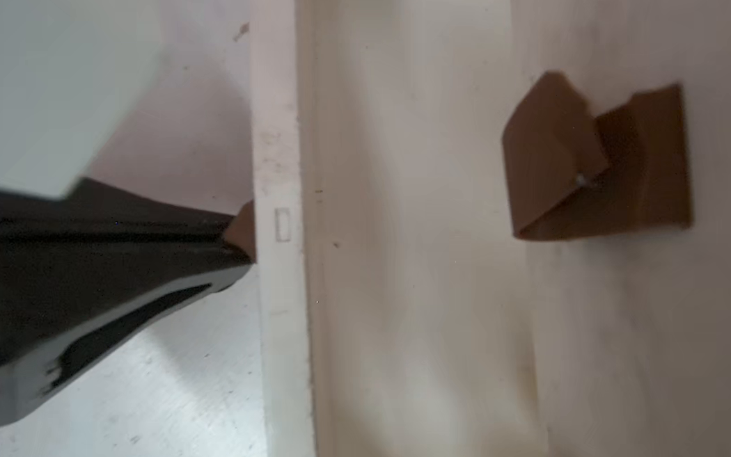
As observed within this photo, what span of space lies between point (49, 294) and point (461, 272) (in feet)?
0.507

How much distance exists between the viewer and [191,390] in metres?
0.203

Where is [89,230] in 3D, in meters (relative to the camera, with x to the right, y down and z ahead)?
(-0.065, 0.001, 0.110)

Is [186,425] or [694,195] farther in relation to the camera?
[186,425]

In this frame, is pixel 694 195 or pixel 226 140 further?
pixel 226 140

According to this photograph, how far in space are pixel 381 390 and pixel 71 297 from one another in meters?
0.133

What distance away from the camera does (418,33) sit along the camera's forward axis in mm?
216

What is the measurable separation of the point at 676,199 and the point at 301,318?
0.304 ft

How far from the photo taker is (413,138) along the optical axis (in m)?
0.212

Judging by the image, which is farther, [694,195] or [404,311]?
[404,311]

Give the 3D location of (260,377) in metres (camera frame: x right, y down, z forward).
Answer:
(-0.047, 0.062, 0.204)

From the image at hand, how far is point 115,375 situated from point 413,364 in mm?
132

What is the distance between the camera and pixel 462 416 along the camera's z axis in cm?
20.0

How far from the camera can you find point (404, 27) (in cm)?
21.6

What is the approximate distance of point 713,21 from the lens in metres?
0.063

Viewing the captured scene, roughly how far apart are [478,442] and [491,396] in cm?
1.9

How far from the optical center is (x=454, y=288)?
0.206 meters

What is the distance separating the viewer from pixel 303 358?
0.424 feet

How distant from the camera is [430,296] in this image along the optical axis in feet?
0.675

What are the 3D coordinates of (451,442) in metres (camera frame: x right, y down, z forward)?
(0.037, 0.087, 0.199)

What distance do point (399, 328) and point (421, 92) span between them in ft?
0.323
